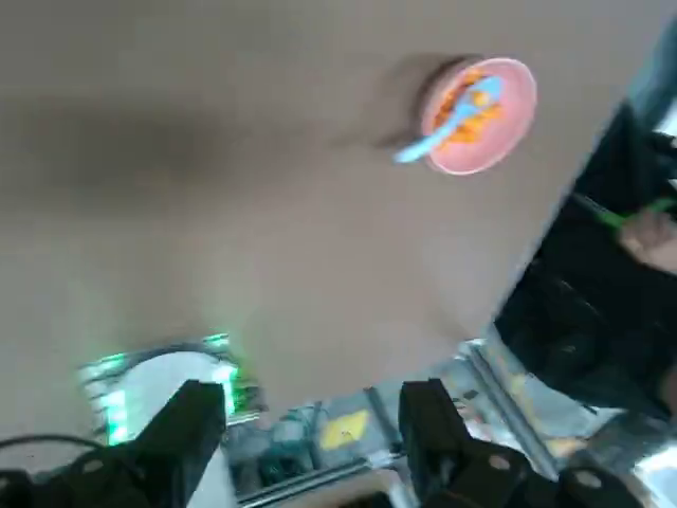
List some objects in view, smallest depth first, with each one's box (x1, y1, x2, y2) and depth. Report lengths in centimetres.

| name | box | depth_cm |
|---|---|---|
| orange food piece | [462, 69, 483, 86] | 45.0 |
| light blue spoon | [394, 76, 502, 163] | 45.9 |
| orange food piece | [471, 91, 491, 107] | 46.1 |
| pink bowl | [421, 58, 537, 175] | 46.9 |
| orange food piece | [481, 103, 502, 120] | 48.8 |
| orange food piece | [462, 115, 486, 134] | 49.1 |
| orange food piece | [458, 131, 479, 144] | 49.6 |
| white round device | [109, 351, 237, 508] | 56.2 |

